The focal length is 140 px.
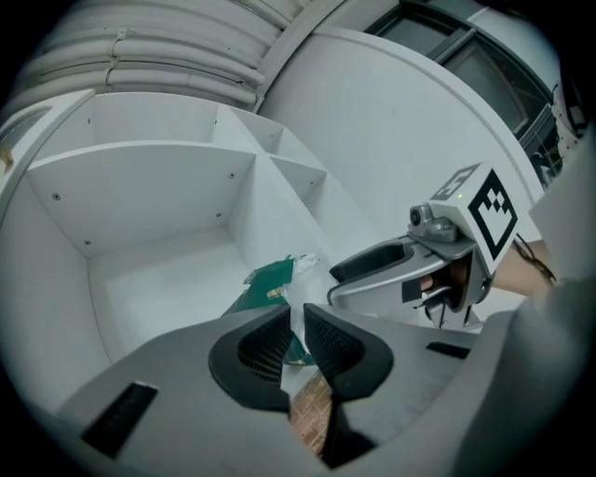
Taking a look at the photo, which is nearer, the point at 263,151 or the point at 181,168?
the point at 181,168

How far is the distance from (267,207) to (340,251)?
33.4 cm

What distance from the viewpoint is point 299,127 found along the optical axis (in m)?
0.817

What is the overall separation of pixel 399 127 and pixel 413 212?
0.718 m

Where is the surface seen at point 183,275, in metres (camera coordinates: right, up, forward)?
(-0.257, -0.087, 0.260)

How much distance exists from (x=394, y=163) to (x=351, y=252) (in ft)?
1.674

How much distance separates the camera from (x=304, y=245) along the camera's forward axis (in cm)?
22.9

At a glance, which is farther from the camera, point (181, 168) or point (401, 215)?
point (401, 215)

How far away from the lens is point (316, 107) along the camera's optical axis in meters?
0.707

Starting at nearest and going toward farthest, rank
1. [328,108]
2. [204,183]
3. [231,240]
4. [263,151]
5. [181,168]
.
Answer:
[181,168] < [204,183] < [263,151] < [231,240] < [328,108]

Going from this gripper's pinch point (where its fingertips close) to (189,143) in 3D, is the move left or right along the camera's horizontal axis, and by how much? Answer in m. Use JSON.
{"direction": "left", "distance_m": 0.170}

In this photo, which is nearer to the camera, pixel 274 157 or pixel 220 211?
pixel 274 157

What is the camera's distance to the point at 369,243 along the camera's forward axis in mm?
425

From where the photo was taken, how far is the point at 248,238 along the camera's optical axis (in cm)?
33.6

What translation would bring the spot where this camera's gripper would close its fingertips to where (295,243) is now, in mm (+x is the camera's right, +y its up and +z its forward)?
(-12, 42, 132)

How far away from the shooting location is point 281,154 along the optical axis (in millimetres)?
558

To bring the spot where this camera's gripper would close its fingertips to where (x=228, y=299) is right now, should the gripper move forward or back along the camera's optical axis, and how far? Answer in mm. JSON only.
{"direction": "forward", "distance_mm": 189}

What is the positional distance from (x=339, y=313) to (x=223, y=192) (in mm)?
311

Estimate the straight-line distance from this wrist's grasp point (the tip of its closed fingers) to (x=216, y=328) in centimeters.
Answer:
7.1

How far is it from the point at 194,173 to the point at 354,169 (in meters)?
0.737

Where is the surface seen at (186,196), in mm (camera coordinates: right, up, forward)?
(-214, 78, 224)

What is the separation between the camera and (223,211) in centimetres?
33.4

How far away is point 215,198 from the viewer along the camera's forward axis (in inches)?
11.07

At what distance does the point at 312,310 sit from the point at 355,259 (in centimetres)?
9.5

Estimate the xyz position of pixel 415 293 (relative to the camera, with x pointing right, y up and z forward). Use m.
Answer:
(0.088, -0.043, 0.083)

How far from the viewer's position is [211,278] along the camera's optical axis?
0.299 meters

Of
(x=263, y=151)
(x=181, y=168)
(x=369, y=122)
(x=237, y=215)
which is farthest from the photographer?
(x=369, y=122)
